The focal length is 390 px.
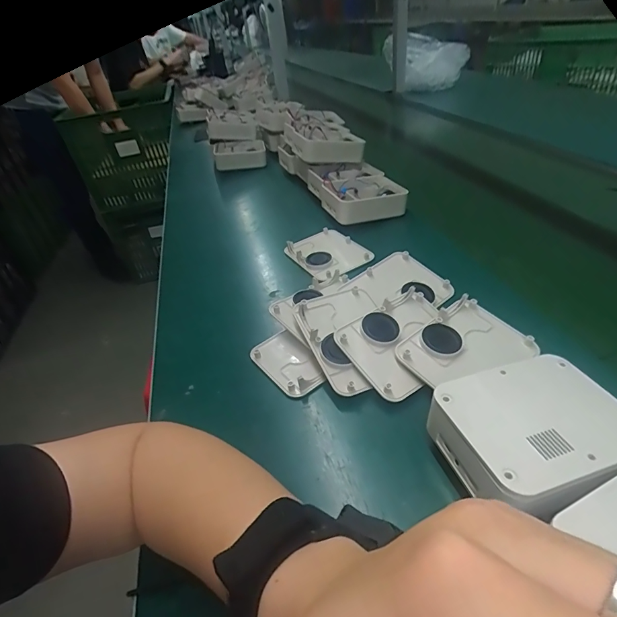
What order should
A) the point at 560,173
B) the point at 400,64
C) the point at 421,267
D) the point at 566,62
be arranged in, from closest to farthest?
the point at 421,267, the point at 560,173, the point at 400,64, the point at 566,62

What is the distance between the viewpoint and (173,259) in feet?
2.287

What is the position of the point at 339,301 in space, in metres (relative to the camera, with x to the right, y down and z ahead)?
(0.036, -0.008, 0.456)

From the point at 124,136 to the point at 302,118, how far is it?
1.145m

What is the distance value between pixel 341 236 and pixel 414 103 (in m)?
0.934

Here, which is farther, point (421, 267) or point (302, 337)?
point (421, 267)

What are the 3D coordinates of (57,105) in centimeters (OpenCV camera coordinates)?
(-120.9, -97.6, 187.9)

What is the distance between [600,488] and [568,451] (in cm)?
2.6

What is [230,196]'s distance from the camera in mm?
866

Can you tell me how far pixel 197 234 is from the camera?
727 mm

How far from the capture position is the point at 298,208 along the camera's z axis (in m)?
0.737

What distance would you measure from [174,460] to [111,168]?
6.114 feet

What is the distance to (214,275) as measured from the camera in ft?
2.065

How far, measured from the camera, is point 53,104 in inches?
74.80

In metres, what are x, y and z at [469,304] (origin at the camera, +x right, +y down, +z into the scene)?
(0.178, -0.005, 0.431)

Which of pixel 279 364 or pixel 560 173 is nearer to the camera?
pixel 279 364

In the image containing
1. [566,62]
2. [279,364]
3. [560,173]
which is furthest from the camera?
[566,62]

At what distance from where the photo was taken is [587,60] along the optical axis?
158.9 cm

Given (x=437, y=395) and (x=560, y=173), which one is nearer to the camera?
(x=437, y=395)

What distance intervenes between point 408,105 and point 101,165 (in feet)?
4.396

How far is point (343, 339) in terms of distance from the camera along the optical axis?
0.397 meters

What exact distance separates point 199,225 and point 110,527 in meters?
0.583

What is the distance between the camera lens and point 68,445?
0.249 metres
